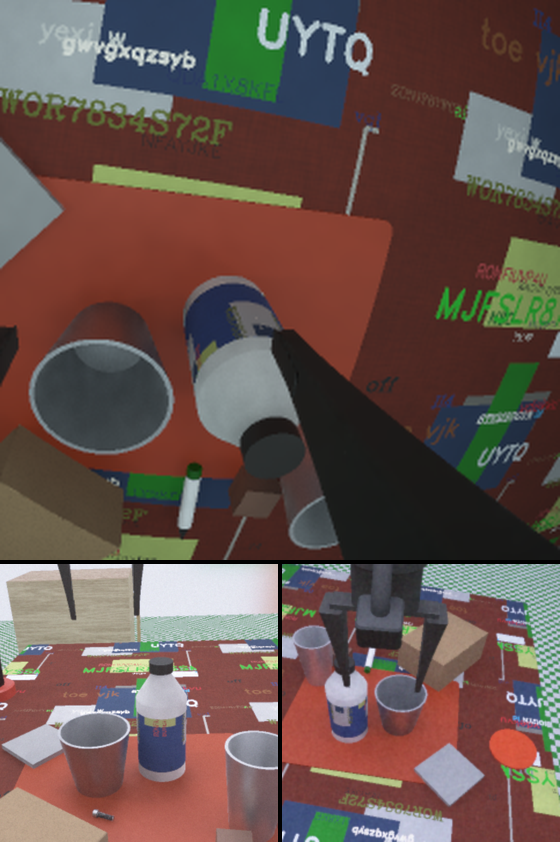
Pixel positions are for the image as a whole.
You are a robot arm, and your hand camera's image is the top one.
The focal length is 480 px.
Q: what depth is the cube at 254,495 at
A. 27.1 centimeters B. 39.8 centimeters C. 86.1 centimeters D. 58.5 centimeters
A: B.
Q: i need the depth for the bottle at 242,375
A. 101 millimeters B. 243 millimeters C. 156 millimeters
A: B.
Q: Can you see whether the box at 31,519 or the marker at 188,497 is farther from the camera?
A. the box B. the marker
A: B.
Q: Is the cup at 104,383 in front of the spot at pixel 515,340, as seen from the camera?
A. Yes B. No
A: A.
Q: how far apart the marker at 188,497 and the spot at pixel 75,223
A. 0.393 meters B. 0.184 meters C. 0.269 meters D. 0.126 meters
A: C.
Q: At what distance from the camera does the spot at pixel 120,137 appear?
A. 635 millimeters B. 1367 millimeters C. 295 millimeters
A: C.
